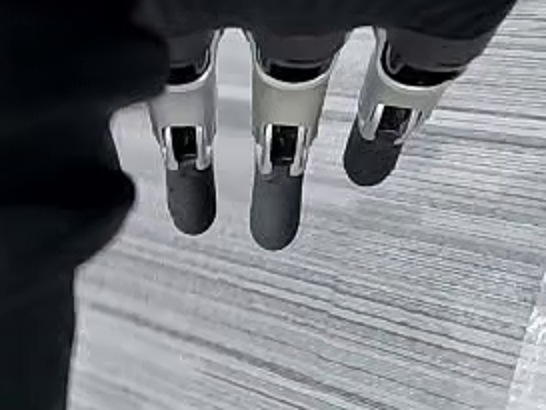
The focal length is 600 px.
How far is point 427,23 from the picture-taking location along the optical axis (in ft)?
0.320

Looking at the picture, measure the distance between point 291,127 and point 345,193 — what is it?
1.560ft

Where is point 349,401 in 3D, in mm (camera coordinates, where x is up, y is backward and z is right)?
(-197, -595, 76)

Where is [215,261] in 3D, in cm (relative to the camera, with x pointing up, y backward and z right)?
(-6.5, -68.0, -6.7)

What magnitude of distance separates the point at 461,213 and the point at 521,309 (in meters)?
0.101

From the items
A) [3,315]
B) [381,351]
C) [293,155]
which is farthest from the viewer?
[381,351]

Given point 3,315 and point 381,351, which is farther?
point 381,351

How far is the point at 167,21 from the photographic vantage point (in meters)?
0.072

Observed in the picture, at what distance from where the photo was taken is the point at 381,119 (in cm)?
15.1

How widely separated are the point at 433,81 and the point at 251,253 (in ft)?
1.765

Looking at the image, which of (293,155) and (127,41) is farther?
(293,155)

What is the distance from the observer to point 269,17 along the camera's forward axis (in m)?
0.087

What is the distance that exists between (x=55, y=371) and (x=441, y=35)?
8.2 centimetres

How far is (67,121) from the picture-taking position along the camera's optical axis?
2.09 inches

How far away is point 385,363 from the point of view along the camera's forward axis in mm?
585

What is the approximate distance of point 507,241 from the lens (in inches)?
21.91

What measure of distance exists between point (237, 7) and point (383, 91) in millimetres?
67

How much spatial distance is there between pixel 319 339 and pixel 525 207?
231 millimetres

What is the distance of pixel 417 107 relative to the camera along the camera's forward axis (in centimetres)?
14.5

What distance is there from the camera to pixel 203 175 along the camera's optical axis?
160 mm

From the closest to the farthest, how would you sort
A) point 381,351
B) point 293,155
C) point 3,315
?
point 3,315 → point 293,155 → point 381,351

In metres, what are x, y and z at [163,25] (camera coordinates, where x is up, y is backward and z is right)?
(0.020, -0.069, -0.013)

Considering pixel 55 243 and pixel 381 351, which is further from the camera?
pixel 381 351
